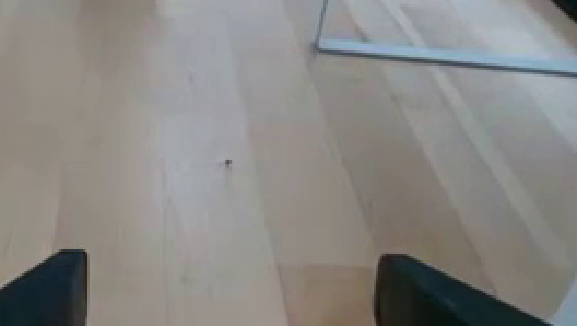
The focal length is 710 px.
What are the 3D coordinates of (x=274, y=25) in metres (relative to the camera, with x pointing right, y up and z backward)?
(-0.012, 0.095, -0.495)

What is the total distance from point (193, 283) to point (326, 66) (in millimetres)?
215

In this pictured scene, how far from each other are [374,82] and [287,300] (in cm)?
20.4

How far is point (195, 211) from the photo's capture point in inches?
12.45

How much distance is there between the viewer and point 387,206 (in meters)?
0.35

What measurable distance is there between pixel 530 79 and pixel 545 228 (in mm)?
163

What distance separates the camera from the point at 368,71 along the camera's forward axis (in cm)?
46.1

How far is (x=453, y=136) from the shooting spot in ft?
1.36

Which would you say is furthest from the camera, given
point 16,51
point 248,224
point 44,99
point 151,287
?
point 16,51

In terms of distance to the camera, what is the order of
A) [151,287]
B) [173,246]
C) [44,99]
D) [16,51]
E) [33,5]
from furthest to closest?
1. [33,5]
2. [16,51]
3. [44,99]
4. [173,246]
5. [151,287]

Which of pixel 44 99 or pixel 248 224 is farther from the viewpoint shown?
pixel 44 99

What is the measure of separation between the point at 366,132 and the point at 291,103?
4.5 cm

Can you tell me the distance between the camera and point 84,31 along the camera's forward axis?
0.44 meters

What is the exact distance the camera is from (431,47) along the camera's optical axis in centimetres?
50.9

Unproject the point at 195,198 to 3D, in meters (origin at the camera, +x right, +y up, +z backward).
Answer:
(-0.043, -0.016, -0.324)

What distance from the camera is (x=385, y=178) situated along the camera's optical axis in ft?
1.21

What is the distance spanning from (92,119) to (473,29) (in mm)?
311

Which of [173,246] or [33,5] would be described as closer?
[173,246]

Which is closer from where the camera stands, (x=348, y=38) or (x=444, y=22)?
(x=348, y=38)

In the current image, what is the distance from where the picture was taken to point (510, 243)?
34.4 centimetres

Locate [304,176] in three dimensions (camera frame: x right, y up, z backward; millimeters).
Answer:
(7, -6, -356)

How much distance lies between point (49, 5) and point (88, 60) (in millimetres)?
77

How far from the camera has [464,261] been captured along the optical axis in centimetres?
32.7
